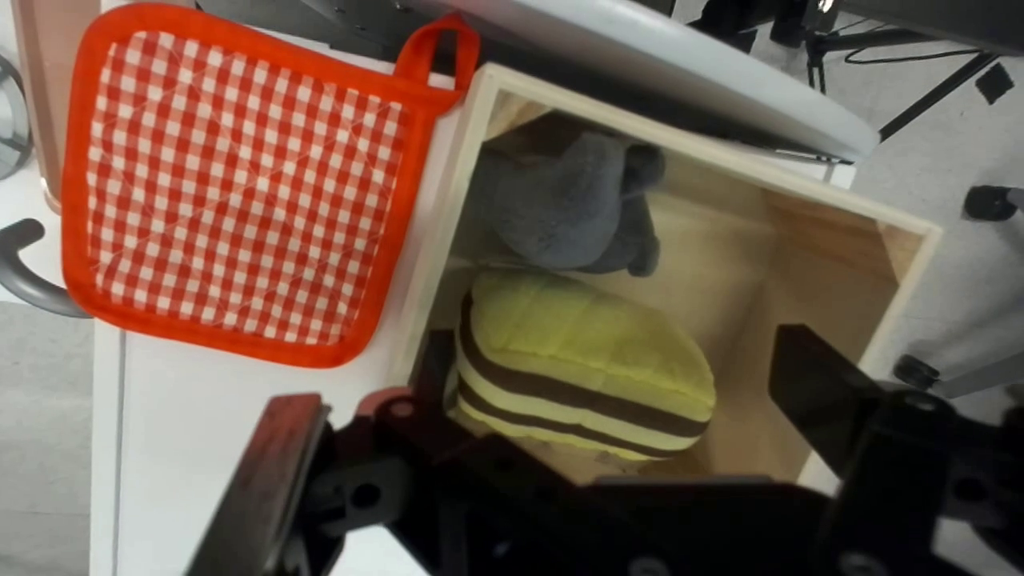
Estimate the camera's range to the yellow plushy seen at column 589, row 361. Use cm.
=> Approx. 17.0 cm.
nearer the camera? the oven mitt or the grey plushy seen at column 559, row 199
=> The grey plushy.
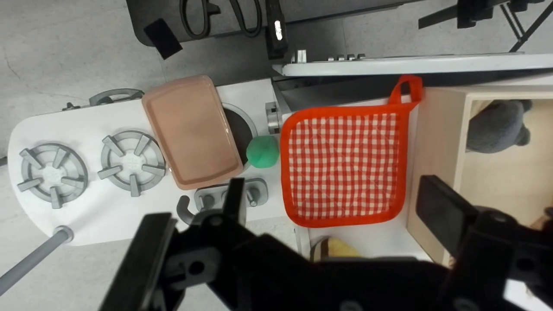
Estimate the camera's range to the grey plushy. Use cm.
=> Approx. 21.0 cm.
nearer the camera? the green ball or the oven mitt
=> The oven mitt.
